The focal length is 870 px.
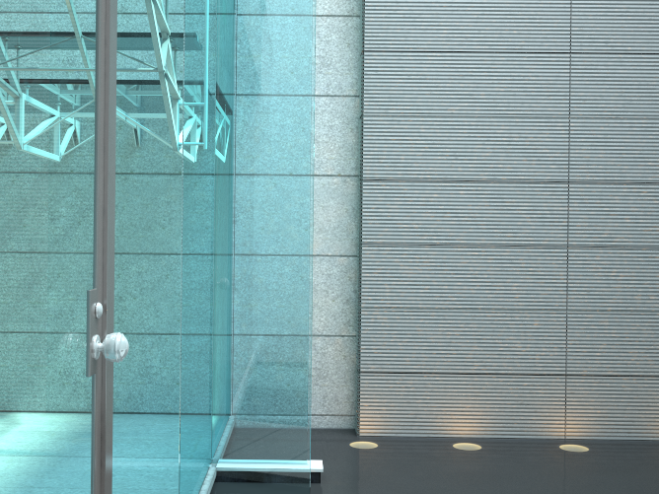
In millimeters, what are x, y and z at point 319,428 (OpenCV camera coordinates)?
(-53, 913, 4406)

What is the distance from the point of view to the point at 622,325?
14.1ft

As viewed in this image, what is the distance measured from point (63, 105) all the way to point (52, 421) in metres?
0.45

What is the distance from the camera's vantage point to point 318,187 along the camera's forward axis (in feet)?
14.5

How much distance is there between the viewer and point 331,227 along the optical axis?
4.41 metres

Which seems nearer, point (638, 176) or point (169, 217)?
point (169, 217)

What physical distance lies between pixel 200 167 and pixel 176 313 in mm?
428

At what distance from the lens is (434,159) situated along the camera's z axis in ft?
13.9

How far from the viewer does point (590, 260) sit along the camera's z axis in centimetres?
428

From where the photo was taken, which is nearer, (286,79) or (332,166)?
(286,79)

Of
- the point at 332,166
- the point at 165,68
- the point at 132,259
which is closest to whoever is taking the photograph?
the point at 132,259

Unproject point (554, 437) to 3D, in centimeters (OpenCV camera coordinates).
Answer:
(108, 92, 427)

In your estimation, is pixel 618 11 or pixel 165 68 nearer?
pixel 165 68

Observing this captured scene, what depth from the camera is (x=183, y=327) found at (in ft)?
8.22

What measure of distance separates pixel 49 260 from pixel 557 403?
349 centimetres

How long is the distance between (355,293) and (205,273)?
77.9 inches

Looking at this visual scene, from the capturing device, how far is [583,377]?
4.27 m

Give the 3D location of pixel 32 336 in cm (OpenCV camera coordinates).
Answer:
(-39, 12, 112)

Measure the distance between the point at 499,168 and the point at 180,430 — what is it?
234 centimetres

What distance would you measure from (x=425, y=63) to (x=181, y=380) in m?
2.33

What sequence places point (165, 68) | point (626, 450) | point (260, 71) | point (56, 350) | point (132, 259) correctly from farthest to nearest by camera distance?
point (626, 450) → point (260, 71) → point (165, 68) → point (132, 259) → point (56, 350)

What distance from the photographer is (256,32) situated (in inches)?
98.6

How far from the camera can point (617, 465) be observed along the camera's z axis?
379 cm
